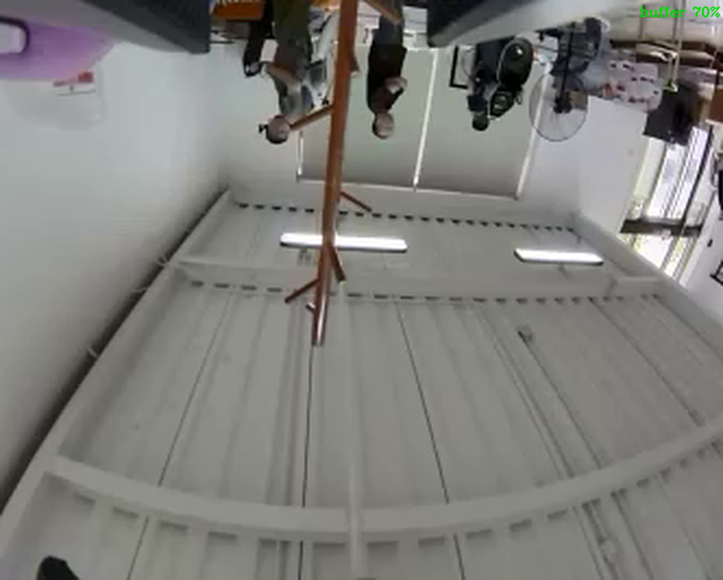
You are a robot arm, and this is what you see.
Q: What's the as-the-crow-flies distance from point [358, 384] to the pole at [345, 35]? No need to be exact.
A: about 204 centimeters
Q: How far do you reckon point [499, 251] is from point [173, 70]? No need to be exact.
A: about 404 centimeters
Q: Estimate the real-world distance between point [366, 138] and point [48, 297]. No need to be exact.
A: about 382 centimeters
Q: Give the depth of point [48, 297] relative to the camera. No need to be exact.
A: about 129 centimeters
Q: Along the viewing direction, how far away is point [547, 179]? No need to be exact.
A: about 439 centimeters
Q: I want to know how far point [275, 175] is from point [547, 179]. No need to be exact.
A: about 395 centimeters
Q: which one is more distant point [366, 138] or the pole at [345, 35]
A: point [366, 138]
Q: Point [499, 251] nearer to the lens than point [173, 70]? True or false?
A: false
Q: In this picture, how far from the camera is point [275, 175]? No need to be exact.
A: about 412 centimeters
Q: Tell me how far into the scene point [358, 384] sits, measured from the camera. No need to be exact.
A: about 219 centimeters
